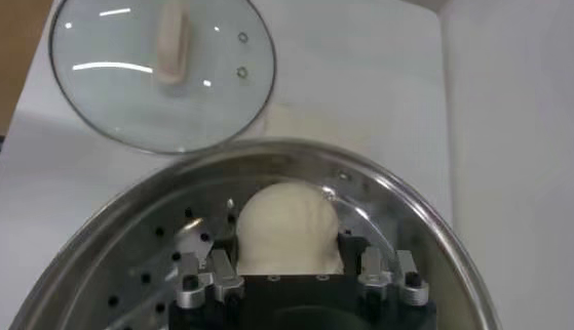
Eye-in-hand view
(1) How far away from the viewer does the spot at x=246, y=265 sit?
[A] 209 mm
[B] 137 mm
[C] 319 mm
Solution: A
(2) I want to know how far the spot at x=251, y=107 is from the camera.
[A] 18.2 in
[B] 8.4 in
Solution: A
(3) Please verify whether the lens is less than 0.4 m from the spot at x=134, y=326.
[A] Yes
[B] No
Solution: A
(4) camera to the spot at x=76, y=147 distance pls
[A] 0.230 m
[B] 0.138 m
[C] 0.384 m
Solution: C
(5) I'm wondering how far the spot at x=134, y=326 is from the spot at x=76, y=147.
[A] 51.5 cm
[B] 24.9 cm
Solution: B
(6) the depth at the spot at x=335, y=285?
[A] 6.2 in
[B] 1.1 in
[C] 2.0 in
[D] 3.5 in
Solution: A
